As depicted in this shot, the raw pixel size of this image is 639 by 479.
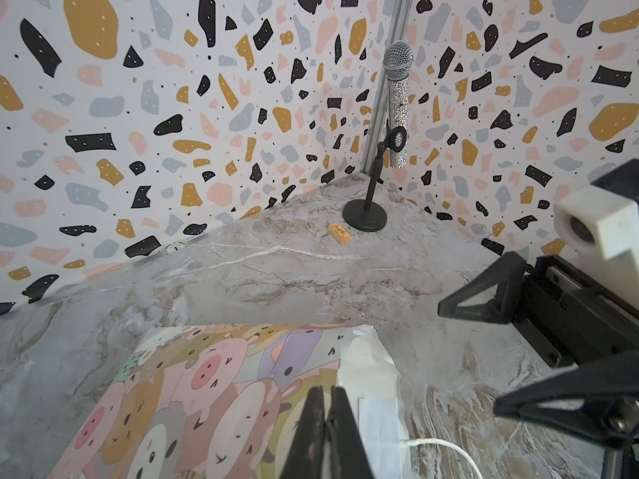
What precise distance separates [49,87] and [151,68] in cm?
12.0

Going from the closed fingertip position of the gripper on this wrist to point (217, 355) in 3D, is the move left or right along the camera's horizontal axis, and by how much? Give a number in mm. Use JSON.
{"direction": "left", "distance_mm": 81}

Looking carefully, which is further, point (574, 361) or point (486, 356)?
point (486, 356)

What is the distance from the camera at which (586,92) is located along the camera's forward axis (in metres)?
0.504

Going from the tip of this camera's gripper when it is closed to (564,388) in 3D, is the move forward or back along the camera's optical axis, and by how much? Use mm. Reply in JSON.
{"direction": "forward", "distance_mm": 51}

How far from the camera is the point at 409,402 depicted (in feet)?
1.220

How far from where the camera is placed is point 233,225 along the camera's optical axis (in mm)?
625

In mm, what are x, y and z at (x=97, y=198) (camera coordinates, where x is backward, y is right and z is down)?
(-447, -353, -60)

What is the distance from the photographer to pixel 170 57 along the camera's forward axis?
0.424 m

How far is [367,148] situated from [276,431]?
847 mm

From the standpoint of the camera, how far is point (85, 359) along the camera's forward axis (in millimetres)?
378

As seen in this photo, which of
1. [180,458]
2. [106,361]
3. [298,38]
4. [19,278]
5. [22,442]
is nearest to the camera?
[180,458]

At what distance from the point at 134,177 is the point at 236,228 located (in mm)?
200

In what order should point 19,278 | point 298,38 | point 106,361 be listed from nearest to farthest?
1. point 106,361
2. point 19,278
3. point 298,38

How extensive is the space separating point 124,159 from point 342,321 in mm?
431

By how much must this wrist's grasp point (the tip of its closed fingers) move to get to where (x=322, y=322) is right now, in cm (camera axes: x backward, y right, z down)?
(-36.2, 0.2, 7.9)

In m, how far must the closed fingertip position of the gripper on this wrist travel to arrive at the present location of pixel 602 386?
0.157

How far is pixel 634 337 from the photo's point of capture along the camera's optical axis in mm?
145

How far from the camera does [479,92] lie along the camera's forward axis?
24.64 inches

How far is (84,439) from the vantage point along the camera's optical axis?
0.727 ft

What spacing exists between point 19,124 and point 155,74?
0.171 m

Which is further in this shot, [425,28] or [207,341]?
[425,28]

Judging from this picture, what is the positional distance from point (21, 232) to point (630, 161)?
0.651 m

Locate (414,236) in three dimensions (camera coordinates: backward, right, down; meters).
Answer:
(-0.654, 0.237, -0.004)

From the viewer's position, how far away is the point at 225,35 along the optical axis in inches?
18.10

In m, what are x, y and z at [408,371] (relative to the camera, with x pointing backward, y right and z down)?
(-0.406, 0.141, 0.195)

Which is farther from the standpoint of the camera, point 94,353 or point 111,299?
point 111,299
